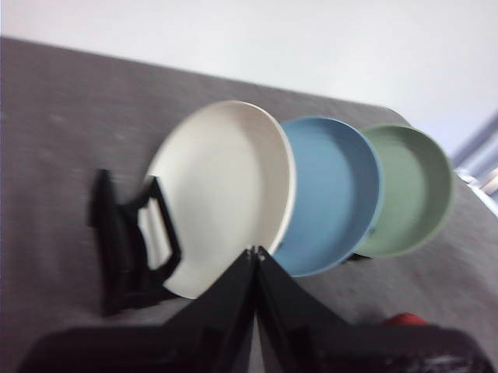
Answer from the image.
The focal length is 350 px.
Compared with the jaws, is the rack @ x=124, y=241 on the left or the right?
Left
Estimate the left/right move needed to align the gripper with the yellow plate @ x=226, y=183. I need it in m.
Left by 0.031 metres
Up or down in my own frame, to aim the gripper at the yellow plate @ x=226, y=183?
Down
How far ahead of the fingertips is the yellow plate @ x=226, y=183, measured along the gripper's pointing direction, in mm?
247 millimetres
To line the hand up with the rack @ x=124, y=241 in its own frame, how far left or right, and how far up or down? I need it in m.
Left by 0.118 metres, down by 0.087 metres
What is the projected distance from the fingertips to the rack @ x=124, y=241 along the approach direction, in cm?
16.9 centimetres
